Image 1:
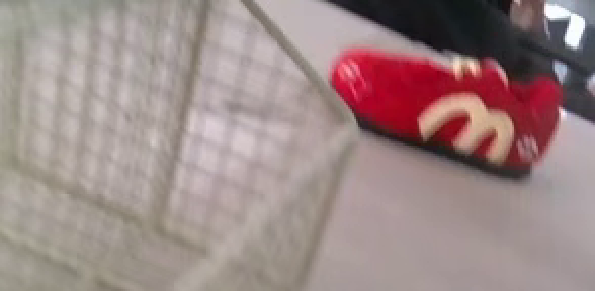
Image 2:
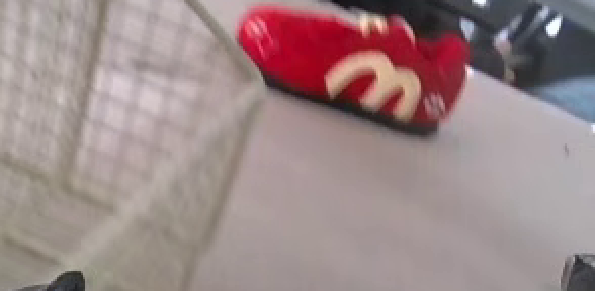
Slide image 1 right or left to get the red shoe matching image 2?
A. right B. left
B

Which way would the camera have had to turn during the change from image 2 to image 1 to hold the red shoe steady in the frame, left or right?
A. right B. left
A

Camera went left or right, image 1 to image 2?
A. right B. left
A

